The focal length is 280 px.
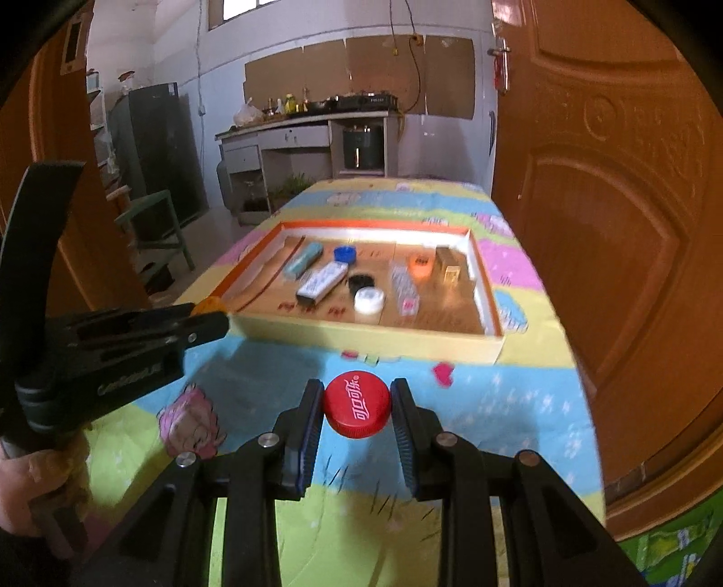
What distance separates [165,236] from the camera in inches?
81.65

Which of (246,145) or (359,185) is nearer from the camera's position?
(359,185)

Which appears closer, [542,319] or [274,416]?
[274,416]

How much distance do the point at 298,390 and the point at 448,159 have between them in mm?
2004

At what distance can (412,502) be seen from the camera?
0.484ft

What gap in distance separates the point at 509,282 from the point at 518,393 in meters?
0.172

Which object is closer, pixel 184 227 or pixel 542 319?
pixel 542 319

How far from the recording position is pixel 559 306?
0.533m

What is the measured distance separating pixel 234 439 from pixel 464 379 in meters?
0.195

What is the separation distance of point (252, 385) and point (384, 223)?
0.291 meters

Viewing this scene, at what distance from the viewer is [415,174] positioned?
1.818 meters

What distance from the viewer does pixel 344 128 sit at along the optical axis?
4.678 ft

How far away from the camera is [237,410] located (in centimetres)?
20.7

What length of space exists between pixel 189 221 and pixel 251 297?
106.06 inches

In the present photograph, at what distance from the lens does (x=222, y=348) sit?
0.260m

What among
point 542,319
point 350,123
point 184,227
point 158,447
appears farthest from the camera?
point 184,227

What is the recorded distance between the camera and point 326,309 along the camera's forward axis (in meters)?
0.283

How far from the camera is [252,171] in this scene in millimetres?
1699

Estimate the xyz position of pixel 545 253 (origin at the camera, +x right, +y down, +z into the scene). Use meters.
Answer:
(0.462, -0.152, 0.562)

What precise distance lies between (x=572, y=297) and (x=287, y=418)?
2.105 feet

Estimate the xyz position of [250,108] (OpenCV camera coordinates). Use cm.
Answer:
(-77.1, -146.8, 144.3)

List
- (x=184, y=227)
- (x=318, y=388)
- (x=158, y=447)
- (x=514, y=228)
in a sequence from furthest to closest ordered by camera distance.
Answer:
(x=184, y=227) > (x=514, y=228) > (x=158, y=447) > (x=318, y=388)

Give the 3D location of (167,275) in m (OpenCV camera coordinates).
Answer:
(-1.143, -0.237, 1.357)
